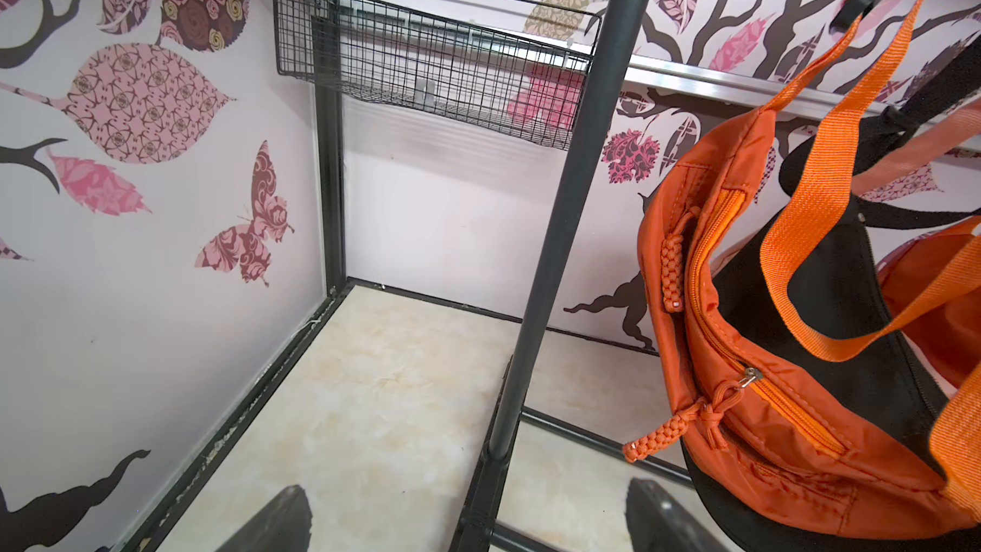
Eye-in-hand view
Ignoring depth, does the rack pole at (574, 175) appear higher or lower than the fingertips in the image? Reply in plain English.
In the image, the rack pole at (574, 175) appears higher than the fingertips.
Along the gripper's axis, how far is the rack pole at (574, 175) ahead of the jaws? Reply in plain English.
About 16.6 centimeters.
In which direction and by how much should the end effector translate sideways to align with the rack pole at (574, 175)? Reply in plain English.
Probably 6.7 centimeters to the right.
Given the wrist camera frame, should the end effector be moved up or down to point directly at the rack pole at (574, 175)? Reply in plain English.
Move the hand up.
